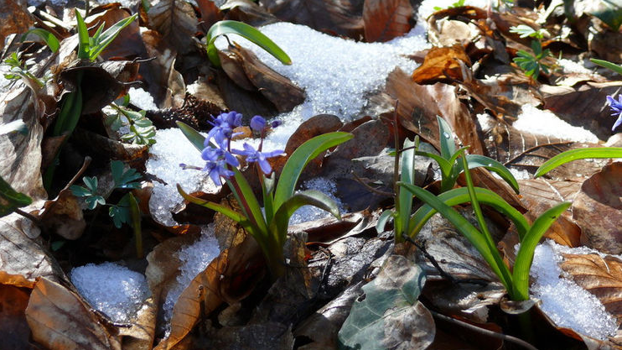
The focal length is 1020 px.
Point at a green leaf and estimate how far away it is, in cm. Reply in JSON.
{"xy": [389, 318], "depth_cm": 53.9}
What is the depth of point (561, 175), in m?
0.697
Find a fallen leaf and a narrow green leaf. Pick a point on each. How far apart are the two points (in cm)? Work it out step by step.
Fallen leaf: at (75, 339), depth ≈ 55.8 cm
Narrow green leaf: at (463, 230), depth ≈ 54.7 cm
Offset in the image plane ≈ 21.8 cm
Depth offset = 55.8 - 54.7 = 1.1 cm
Total distance = √(offset in the image plane² + depth offset²) = √(21.8² + 1.1²) = 21.8 cm
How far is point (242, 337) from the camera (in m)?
0.576
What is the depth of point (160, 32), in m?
0.793
